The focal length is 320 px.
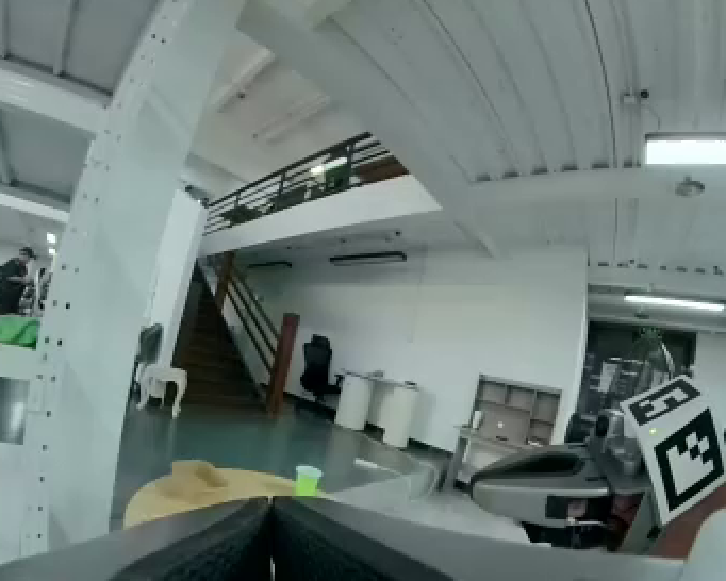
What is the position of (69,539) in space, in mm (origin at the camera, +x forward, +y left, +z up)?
(556, 917, -818)

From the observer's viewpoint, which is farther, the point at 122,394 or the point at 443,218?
the point at 443,218

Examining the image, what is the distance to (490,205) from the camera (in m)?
3.145

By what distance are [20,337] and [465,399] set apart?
410.0cm

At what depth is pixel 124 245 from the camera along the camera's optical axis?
0.792 metres

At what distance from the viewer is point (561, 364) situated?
3.427m

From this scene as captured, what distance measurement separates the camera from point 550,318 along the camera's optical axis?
3.635 meters

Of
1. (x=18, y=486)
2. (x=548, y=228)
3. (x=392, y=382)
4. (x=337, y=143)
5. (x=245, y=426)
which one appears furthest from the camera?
(x=337, y=143)

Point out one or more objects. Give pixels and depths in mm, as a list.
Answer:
- distant container [194,484]: 650 mm

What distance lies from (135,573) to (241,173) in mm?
6466

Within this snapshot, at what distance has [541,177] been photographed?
8.963 ft

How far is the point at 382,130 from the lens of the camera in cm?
223.6

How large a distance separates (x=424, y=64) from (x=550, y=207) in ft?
5.870

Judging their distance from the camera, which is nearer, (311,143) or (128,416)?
(128,416)

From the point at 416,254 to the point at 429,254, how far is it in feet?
0.575

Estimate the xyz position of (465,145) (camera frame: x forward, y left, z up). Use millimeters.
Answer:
(2581, -835, 1138)

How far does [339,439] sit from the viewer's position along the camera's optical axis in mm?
3369

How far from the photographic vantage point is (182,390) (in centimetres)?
247.8
